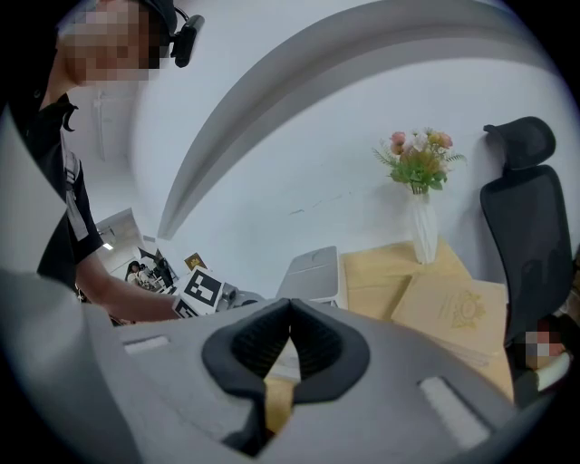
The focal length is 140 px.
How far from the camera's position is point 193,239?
126.0 centimetres

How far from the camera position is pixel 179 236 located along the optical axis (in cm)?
144.7

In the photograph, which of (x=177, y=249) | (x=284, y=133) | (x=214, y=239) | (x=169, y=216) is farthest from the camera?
(x=177, y=249)

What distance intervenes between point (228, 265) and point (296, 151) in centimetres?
102.6

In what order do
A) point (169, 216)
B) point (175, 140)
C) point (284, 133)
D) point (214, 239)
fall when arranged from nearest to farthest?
point (284, 133) < point (175, 140) < point (214, 239) < point (169, 216)

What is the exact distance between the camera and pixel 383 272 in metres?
0.381

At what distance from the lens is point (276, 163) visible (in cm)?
55.0

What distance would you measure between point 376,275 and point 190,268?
1650 millimetres

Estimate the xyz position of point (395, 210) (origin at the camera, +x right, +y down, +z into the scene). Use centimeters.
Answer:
(38.3, -7.3, 42.2)

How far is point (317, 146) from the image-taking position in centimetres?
45.3

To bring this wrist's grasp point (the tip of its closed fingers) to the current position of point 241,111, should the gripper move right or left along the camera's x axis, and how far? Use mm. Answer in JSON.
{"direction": "left", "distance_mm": 206}

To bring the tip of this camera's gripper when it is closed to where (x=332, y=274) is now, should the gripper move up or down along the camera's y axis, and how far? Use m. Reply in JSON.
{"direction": "down", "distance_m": 0.076}

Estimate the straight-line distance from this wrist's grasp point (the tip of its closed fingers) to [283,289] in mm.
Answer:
356

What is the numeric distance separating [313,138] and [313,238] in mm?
423

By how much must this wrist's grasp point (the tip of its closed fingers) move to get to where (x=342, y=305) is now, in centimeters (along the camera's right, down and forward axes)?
(14.2, 14.2, 21.0)

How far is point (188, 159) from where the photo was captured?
0.586m

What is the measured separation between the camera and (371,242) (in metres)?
0.512

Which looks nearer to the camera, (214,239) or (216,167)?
(216,167)

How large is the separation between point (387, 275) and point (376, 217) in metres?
0.216

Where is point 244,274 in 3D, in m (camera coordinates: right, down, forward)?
(-0.373, 0.353, 1.050)

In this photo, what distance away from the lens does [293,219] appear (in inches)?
24.92

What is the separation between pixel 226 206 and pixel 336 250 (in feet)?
2.273

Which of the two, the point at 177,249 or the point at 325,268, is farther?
the point at 177,249

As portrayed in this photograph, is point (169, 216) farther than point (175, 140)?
Yes

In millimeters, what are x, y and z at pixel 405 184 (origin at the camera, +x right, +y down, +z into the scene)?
(293, -118, 276)

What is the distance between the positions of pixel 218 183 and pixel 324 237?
689 millimetres

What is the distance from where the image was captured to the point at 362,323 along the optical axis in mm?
61
